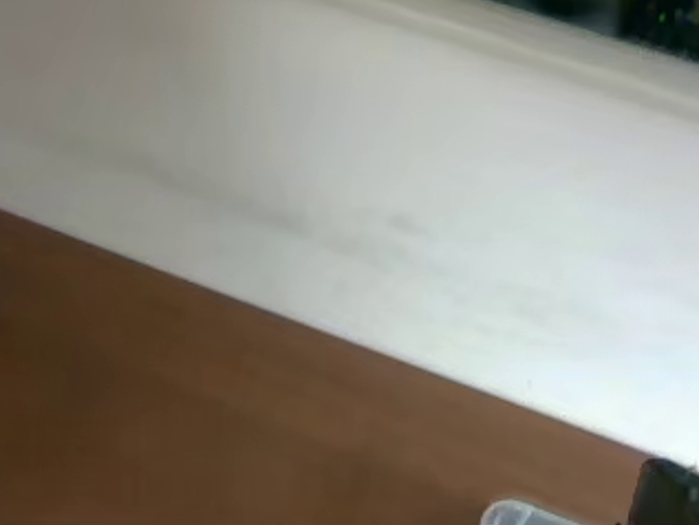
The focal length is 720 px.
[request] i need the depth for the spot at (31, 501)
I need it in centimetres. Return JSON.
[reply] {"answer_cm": 57.9}
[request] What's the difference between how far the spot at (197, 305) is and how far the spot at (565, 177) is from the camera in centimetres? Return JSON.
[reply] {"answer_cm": 14.5}
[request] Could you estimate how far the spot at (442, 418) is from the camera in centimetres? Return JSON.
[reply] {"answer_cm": 77.2}
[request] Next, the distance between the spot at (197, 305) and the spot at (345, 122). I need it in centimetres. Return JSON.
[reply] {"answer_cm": 27.8}
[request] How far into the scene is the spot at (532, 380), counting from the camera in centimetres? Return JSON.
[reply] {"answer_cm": 80.1}
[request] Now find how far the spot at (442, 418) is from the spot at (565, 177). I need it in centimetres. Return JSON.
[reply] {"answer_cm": 28.2}
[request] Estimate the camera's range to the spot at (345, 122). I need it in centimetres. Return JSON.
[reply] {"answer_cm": 68.3}
